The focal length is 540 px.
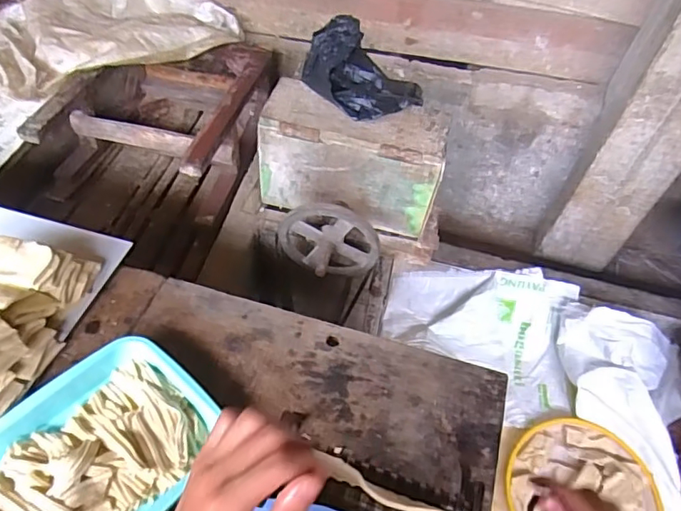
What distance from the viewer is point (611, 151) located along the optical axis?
1.584 metres

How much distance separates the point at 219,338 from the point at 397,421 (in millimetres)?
279

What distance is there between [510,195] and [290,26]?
98.5 centimetres

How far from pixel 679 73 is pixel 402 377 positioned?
1.187 m

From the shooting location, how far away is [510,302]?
5.473 feet

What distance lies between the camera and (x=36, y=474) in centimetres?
60.9

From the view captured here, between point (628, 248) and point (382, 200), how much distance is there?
1460mm

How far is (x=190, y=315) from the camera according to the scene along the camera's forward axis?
0.802 meters

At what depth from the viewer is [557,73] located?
1.705 metres

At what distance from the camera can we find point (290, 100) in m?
1.027

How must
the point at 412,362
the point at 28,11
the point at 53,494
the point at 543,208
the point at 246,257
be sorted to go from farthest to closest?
the point at 543,208 > the point at 28,11 > the point at 246,257 > the point at 412,362 > the point at 53,494

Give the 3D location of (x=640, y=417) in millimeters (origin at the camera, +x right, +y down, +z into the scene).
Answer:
(816, 440, 1459)

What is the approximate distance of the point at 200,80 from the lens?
1667 millimetres

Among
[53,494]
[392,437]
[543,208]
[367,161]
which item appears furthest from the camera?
[543,208]

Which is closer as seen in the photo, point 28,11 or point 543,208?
point 28,11

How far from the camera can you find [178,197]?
4.880 ft

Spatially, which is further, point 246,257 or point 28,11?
point 28,11

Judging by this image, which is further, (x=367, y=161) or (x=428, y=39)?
(x=428, y=39)

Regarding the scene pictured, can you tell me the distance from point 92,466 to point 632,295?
1588mm

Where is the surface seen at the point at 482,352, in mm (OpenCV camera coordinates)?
(432, 293, 1628)

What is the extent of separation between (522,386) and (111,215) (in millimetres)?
1265

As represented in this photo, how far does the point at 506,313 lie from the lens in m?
1.668

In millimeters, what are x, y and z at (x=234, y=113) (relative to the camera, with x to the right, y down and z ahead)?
(-266, -358, 1348)
